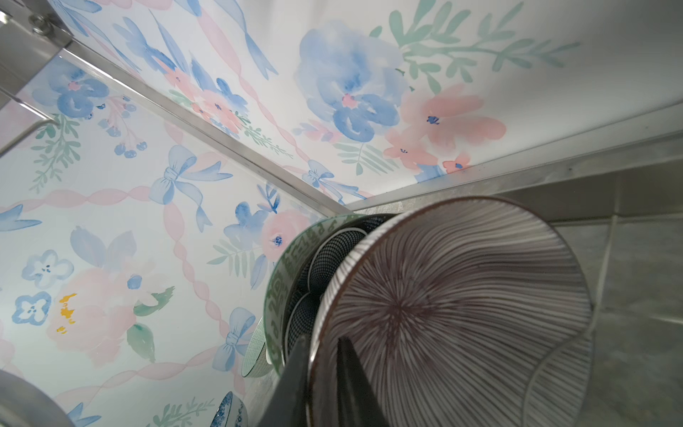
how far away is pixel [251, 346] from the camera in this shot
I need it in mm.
472mm

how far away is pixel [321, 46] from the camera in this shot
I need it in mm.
246mm

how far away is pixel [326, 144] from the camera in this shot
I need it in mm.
409mm

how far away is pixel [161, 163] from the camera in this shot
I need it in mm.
582mm

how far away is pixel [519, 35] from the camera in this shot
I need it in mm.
160mm

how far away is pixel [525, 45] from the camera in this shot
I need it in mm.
162mm

